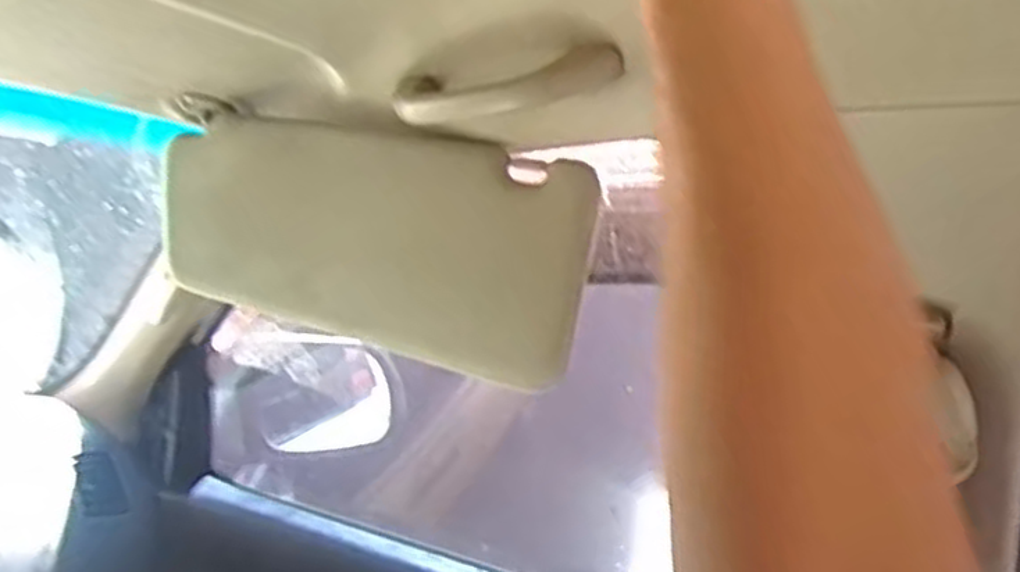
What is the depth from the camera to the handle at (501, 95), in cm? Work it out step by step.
Edge pixels: (391, 104), (625, 64)
True size across the line of sight ≈ 15.4 cm
Size in the image = √((625 − 391)² + (104 − 64)²) = 237 px
Focal length ≈ 970 px
Distance from the camera = focal length × true size / size in the image = 970 × 15.4 / 237 = 63.0 cm
